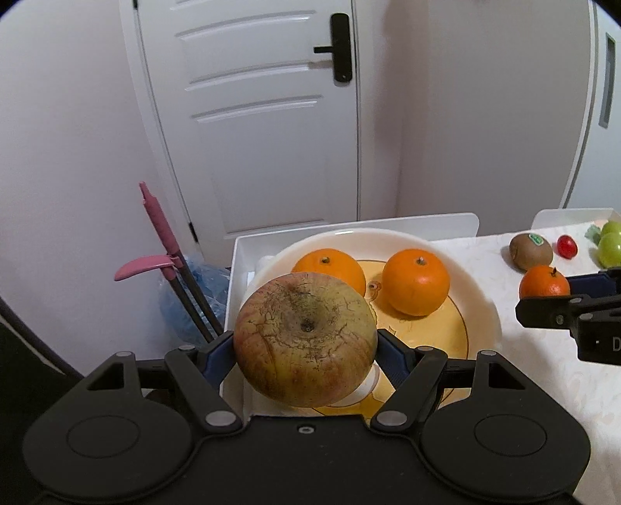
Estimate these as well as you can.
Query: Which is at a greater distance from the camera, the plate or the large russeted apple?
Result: the plate
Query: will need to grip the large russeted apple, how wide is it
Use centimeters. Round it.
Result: approx. 6 centimeters
